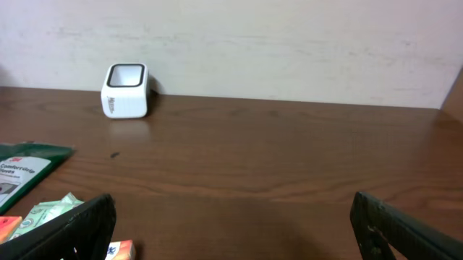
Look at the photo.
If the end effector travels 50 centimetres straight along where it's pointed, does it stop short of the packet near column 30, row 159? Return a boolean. False
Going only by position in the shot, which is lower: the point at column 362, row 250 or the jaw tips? The point at column 362, row 250
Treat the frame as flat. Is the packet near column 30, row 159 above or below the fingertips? Above
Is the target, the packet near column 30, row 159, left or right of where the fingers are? Left
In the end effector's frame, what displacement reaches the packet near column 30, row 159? Left by 30.1 centimetres; down by 11.5 centimetres; forward by 22.5 centimetres
